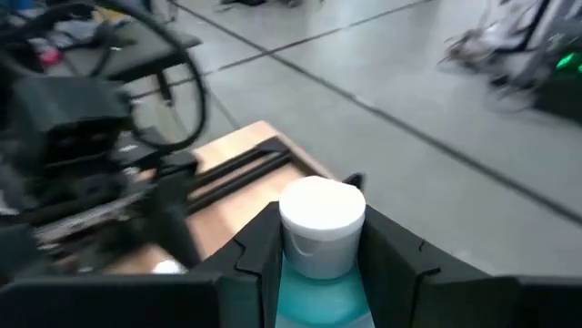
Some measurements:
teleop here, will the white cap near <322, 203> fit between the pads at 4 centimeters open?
Yes.
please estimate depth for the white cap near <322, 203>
Roughly 92 millimeters.
